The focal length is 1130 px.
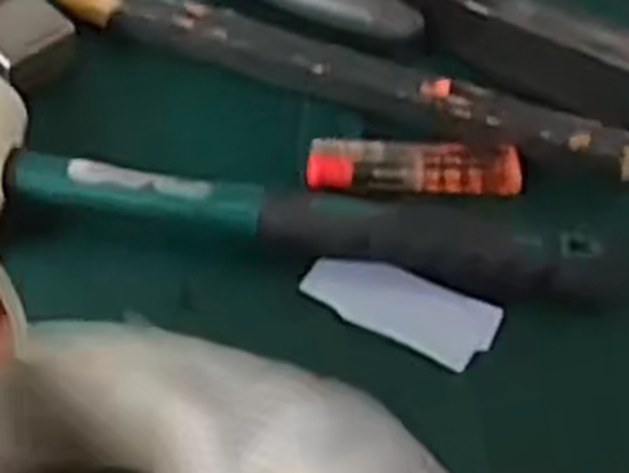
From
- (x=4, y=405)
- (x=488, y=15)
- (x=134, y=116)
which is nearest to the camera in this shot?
(x=4, y=405)

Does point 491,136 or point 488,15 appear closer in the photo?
point 491,136

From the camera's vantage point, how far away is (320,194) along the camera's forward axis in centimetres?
46.2

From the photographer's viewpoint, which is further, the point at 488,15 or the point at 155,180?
the point at 488,15

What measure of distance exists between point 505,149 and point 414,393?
111 mm

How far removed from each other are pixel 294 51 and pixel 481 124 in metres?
0.086

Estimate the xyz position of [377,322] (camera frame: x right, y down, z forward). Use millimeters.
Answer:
(24, 34, 447)

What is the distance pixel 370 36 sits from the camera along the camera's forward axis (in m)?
0.507

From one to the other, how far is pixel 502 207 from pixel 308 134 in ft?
0.277

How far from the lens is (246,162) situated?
0.470 metres

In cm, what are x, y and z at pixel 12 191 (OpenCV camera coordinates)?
(-11.9, -1.8, 43.6)

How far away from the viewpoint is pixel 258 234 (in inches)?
17.42

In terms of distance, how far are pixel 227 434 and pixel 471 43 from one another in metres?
0.376

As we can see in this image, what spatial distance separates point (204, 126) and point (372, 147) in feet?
0.235

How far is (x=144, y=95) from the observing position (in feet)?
1.624

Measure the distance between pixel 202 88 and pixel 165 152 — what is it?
38mm

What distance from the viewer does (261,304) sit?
0.450 meters

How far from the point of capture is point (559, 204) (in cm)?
47.1

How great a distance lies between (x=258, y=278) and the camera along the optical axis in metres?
0.449

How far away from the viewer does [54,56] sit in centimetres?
49.7

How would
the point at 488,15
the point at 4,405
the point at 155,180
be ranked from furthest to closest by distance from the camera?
the point at 488,15 > the point at 155,180 > the point at 4,405

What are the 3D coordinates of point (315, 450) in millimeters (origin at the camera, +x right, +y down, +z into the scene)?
(0, 32, 169)

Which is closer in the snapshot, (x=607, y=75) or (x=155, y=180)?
(x=155, y=180)
